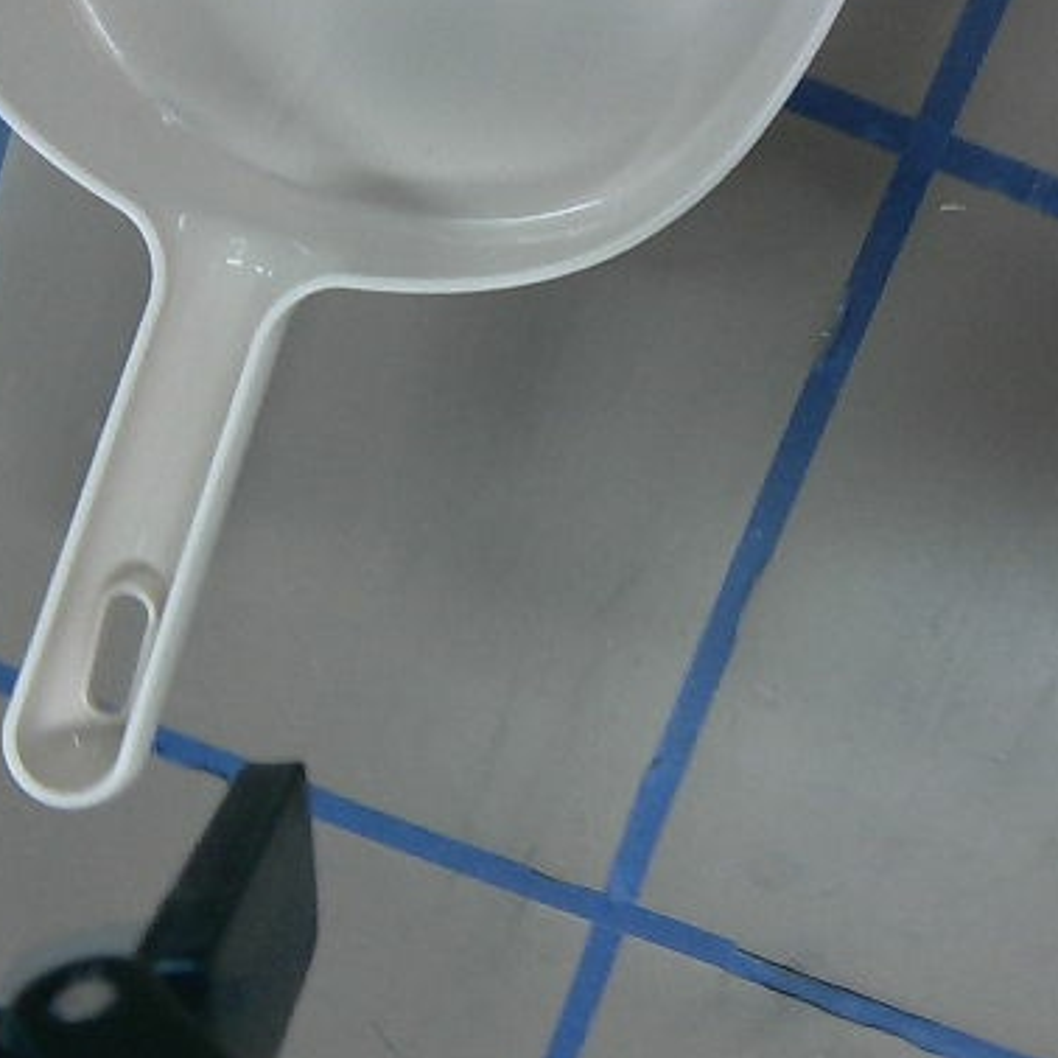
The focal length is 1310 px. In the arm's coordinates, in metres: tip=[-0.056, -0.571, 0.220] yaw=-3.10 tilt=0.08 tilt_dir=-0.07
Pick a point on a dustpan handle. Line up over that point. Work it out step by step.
Dustpan handle: pixel (71, 692)
Spot straight below the gripper: (727, 447)
Offset right in the picture ≈ -0.149 m
Offset up in the picture ≈ -0.042 m
Picture right, in the arm's axes = (cos(yaw), sin(yaw)) = (cos(-3.10), sin(-3.10)) = (-0.999, -0.042)
Picture up, in the arm's axes = (-sin(yaw), cos(yaw)) = (0.042, -0.999)
Move = offset right × picture right + offset up × picture up = -0.149 × (-0.999, -0.042) + (-0.042) × (0.042, -0.999) = (0.147, 0.048) m
Target = tip + move = (-0.056, -0.571) + (0.147, 0.048) = (0.091, -0.523) m
Distance to move = √(0.147² + 0.048²) = 0.155 m
Already lined up (within 0.02 m)? 0.155 ≥ 0.02, so no
